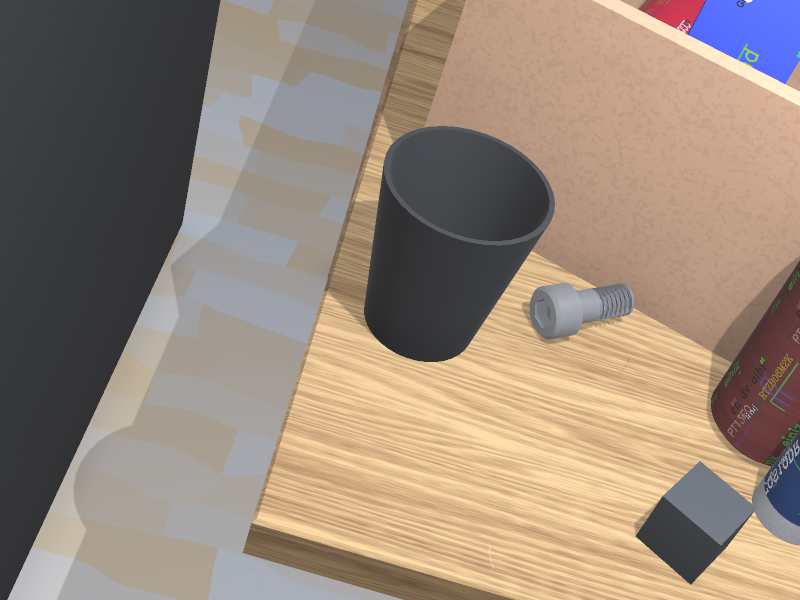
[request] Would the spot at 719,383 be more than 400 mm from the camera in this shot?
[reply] yes
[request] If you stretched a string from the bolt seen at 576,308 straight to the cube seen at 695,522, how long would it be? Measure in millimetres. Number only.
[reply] 150
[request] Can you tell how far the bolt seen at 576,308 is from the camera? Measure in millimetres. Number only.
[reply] 703
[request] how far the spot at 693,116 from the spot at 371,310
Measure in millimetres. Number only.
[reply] 203
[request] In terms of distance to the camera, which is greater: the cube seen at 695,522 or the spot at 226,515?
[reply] spot at 226,515
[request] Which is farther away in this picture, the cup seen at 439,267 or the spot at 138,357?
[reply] spot at 138,357
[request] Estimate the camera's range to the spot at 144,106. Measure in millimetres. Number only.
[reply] 1192
